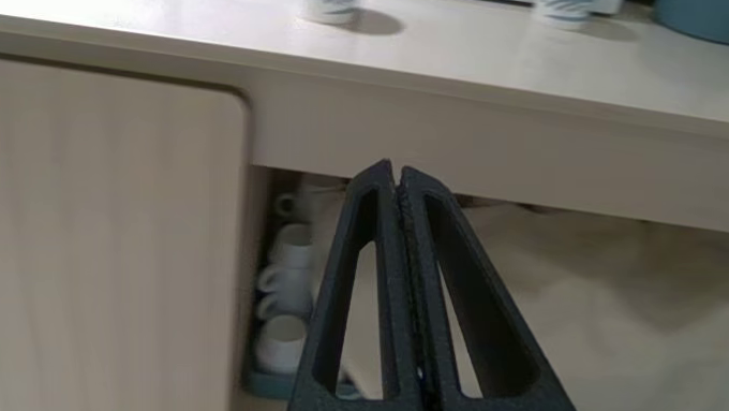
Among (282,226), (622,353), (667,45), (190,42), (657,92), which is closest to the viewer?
(190,42)

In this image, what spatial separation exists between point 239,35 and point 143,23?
7.7 cm

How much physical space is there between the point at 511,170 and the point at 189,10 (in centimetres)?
30.8

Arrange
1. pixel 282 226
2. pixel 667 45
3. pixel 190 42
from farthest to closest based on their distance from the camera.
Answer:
pixel 282 226 → pixel 667 45 → pixel 190 42

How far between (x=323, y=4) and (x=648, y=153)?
30.2 cm

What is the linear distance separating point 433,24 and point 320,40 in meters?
0.136

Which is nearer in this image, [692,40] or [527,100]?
[527,100]

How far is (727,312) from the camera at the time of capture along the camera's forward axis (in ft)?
2.785

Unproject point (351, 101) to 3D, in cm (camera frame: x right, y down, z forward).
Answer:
(-1.1, -8.5, 57.6)

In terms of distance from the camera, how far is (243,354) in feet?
2.933

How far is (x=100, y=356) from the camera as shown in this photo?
72.5 cm

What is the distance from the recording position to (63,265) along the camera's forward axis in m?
0.659

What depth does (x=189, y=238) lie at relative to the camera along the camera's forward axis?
0.641 metres

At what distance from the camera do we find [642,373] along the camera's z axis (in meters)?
0.855

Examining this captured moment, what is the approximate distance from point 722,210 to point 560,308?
25.9 centimetres

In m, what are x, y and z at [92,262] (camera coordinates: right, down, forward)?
(-0.256, 0.053, 0.657)

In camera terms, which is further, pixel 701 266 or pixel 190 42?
pixel 701 266

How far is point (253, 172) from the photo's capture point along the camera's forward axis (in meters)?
0.628

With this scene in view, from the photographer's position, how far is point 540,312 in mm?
845

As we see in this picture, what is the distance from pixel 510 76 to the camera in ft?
1.929

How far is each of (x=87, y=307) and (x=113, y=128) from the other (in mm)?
206

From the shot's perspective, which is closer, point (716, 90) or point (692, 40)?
point (716, 90)

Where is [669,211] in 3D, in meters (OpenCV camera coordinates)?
(0.268, 0.005, 0.632)
